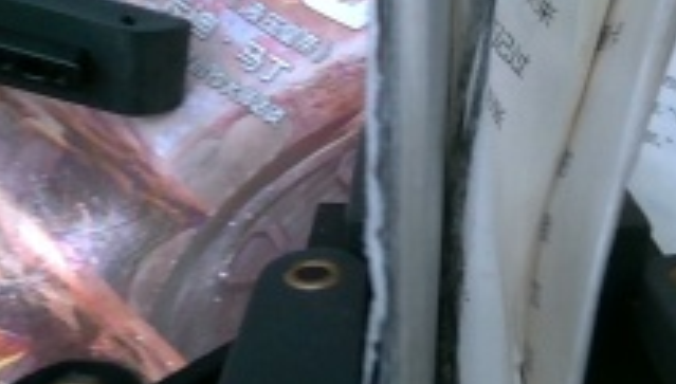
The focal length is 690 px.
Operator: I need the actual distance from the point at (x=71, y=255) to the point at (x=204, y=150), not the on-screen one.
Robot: About 0.035 m.
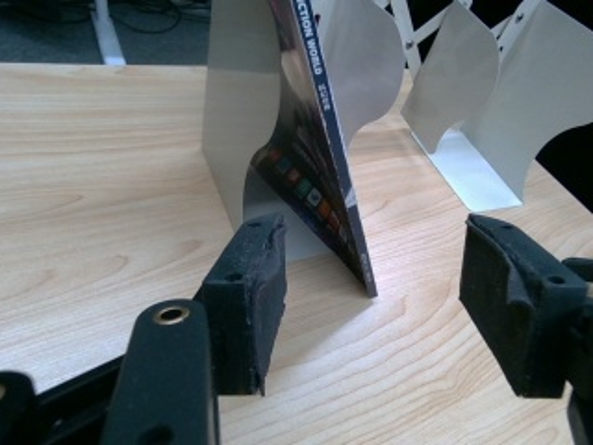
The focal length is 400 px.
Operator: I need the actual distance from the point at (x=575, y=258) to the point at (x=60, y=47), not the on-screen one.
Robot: About 1.748 m.
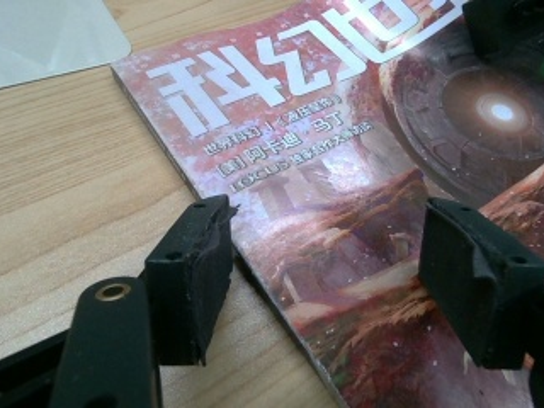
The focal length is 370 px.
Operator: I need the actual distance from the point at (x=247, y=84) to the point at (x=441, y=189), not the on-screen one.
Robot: About 0.084 m.
